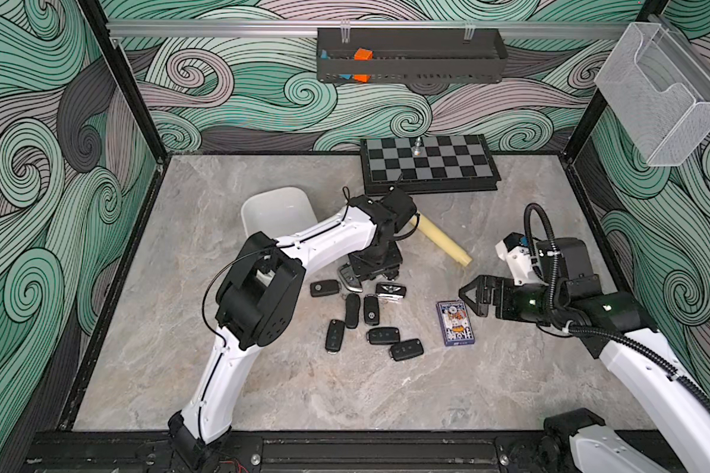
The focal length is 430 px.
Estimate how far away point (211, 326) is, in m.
0.910
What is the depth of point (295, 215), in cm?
109.7
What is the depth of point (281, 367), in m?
0.857
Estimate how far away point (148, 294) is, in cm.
96.0
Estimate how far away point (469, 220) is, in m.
1.089
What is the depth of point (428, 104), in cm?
116.5
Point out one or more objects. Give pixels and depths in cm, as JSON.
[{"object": "blue playing cards box", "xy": [453, 315], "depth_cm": 90.3}, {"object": "black plain key fob", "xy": [353, 300], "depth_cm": 93.6}, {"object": "black VW flip key", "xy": [372, 308], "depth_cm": 92.5}, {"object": "black Bentley key fob", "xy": [384, 289], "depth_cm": 95.2}, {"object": "black silver chessboard", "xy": [403, 164], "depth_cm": 116.3}]
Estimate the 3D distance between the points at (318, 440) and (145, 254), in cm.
57.6
